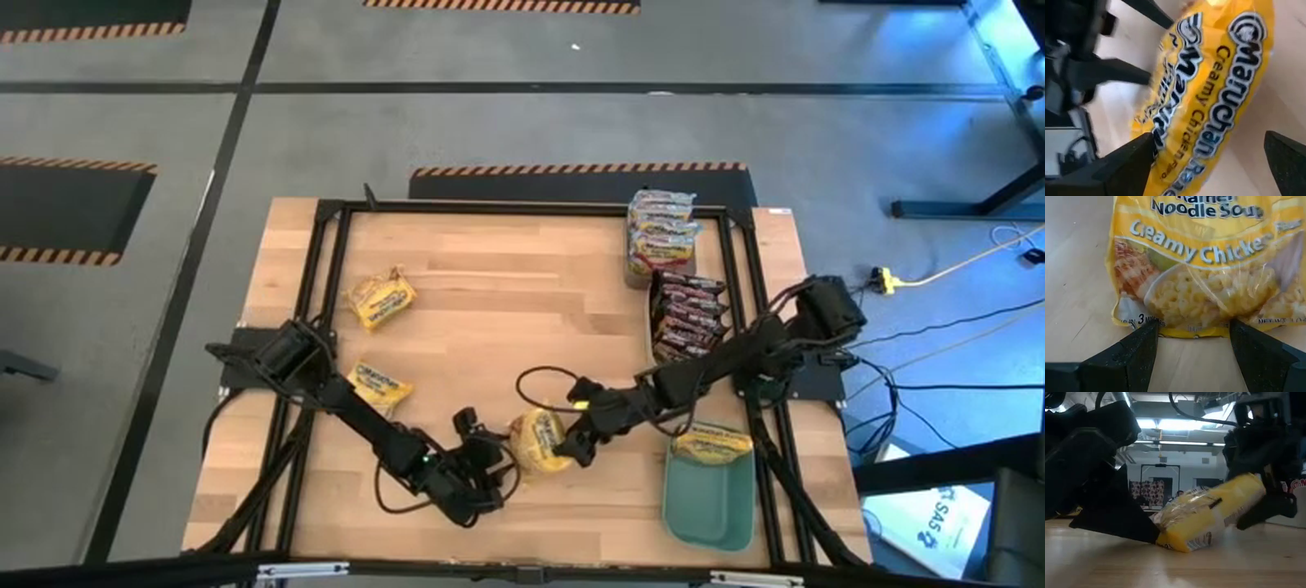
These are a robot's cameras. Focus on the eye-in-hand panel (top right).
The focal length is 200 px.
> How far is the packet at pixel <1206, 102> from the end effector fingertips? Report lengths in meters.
0.03 meters
